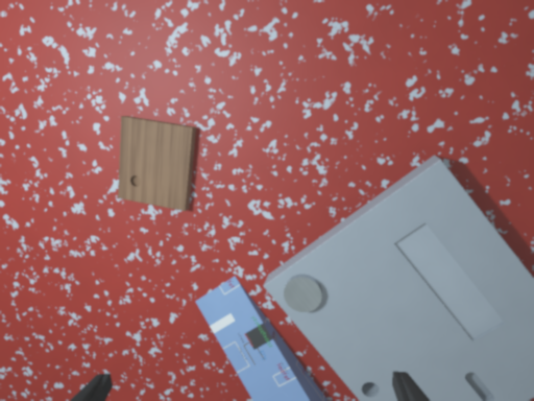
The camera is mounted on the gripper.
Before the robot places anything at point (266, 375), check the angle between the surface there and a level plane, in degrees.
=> 13
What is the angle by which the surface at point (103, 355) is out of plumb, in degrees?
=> 90
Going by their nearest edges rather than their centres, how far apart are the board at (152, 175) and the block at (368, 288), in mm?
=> 100
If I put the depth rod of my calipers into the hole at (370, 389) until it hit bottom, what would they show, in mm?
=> 14
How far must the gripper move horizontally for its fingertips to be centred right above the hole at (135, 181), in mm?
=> 174
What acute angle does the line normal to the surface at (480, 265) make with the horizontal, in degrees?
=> 90
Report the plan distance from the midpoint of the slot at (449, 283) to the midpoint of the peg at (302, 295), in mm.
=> 122
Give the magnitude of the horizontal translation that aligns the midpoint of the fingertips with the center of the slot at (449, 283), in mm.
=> 136
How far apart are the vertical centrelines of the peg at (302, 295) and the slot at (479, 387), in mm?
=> 173
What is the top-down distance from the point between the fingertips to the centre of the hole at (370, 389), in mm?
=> 198
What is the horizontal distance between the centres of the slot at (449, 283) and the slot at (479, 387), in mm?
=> 101
